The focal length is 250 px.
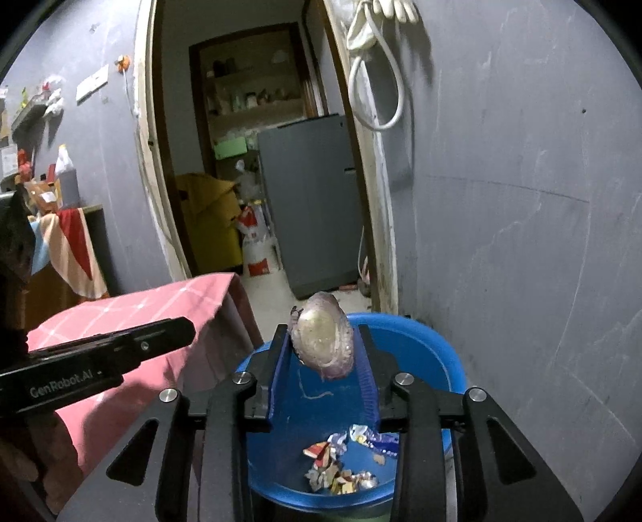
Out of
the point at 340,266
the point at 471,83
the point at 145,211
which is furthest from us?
the point at 340,266

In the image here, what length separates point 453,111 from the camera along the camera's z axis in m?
0.43

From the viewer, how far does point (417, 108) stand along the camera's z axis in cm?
57.0

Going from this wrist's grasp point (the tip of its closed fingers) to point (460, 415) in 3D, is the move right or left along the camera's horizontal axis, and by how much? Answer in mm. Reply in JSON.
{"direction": "right", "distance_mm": 45}

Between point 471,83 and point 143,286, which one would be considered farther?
point 143,286

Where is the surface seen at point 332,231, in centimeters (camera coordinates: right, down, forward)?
(6.7, -17.4, 115.8)

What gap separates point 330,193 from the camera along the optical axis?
3.608ft

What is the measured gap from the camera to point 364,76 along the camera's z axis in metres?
0.60

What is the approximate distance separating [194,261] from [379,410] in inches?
37.17

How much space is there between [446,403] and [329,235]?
111.5 cm

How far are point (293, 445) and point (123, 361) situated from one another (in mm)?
356

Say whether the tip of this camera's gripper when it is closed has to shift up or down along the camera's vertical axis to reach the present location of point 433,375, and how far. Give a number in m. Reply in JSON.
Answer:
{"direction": "down", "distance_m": 0.085}

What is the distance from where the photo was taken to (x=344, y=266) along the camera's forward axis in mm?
1235

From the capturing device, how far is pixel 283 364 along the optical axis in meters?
0.09

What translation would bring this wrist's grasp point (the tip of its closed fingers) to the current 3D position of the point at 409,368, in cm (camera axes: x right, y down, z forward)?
(11.9, 9.7, 16.3)

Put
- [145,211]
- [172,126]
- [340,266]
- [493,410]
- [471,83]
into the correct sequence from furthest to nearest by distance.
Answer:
[172,126]
[340,266]
[145,211]
[471,83]
[493,410]

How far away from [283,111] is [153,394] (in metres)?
2.07

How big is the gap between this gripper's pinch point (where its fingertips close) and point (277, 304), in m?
1.20

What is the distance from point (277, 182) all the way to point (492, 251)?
87.7cm

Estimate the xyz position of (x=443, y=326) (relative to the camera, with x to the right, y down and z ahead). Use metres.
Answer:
(0.425, 0.199, 0.748)

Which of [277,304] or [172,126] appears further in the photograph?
[172,126]

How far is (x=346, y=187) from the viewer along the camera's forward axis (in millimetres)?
1107

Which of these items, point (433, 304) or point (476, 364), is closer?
point (476, 364)

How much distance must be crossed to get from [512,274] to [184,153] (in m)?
2.10

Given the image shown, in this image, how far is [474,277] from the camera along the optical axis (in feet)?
1.79

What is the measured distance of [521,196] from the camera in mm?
335

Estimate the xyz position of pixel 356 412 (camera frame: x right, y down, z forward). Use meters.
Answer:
(0.069, 0.267, 0.395)
